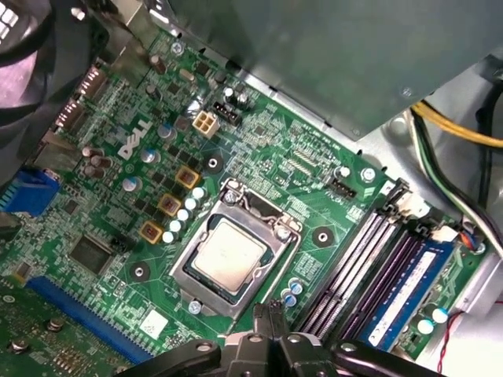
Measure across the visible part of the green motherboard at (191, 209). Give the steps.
Physical size: about 15.9 cm
Edges: (116, 327), (264, 96)
Size in pixels = sqrt((264 - 116)^2 + (327 - 96)^2) = 274 px
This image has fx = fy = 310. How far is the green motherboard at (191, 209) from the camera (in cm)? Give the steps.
Depth = focal length * physical size / size in pixels = 310 * 15.9 / 274 = 18.0 cm
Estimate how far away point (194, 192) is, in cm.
17.2
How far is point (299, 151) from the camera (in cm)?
17.9
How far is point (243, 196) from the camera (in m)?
0.175
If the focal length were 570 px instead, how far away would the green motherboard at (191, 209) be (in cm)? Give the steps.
Depth = focal length * physical size / size in pixels = 570 * 15.9 / 274 = 33.1 cm
